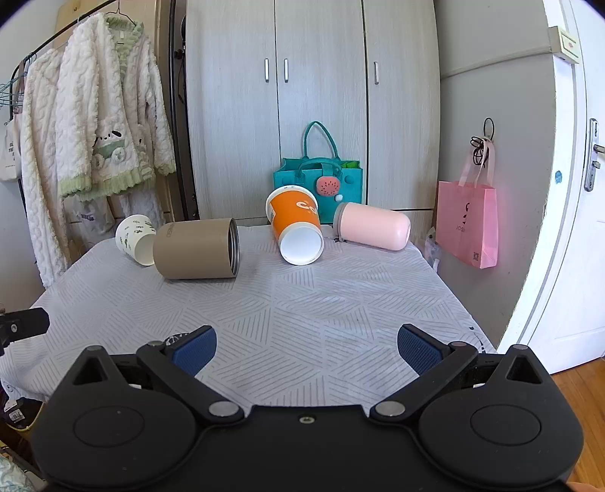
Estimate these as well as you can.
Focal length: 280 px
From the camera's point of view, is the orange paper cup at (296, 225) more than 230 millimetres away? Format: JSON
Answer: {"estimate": true}
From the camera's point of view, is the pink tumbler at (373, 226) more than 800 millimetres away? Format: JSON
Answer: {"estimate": false}
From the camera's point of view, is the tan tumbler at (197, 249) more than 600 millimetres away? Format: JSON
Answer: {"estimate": false}
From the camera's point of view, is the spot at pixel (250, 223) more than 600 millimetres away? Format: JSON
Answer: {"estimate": true}
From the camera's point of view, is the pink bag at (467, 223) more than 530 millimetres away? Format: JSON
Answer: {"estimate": true}
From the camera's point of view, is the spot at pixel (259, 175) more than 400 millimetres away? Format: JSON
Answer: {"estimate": true}
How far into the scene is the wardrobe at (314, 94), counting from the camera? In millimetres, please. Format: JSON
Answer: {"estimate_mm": 909}
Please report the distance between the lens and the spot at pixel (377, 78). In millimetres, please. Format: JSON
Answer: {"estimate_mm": 895}
